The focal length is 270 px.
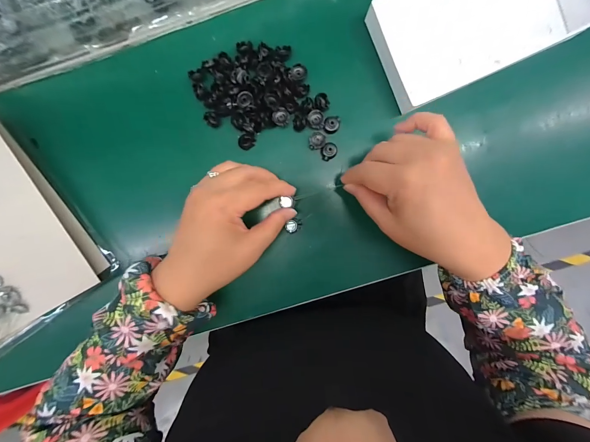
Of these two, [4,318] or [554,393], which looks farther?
[4,318]

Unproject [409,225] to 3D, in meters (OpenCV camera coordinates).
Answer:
(0.084, 0.003, 0.200)

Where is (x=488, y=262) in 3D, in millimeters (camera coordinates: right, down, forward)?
(143, 31, 201)

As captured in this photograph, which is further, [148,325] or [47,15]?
[47,15]

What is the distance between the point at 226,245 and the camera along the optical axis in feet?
0.685

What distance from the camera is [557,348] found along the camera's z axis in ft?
0.783

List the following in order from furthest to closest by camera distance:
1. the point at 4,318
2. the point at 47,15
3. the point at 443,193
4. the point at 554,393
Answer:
the point at 4,318 > the point at 47,15 > the point at 554,393 > the point at 443,193

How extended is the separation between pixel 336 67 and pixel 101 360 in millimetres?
341

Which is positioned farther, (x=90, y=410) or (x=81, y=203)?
(x=81, y=203)

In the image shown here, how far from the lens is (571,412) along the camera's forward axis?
0.193m

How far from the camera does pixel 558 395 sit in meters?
0.207

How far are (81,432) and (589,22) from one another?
21.63 inches

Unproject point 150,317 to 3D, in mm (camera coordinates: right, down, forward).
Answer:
(-110, 74, 202)

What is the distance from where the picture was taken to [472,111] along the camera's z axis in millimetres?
272

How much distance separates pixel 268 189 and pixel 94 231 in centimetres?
20.3

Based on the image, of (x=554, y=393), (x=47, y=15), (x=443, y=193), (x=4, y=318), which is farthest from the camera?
(x=4, y=318)

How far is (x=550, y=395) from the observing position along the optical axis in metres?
0.208

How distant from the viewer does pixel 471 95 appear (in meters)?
0.266

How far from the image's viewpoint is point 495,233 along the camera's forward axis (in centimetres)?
20.5

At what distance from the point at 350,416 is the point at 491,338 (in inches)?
6.59

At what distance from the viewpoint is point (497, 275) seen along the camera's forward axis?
0.205 metres

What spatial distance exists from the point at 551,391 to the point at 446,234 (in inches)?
6.10

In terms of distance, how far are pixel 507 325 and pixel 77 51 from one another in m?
0.471
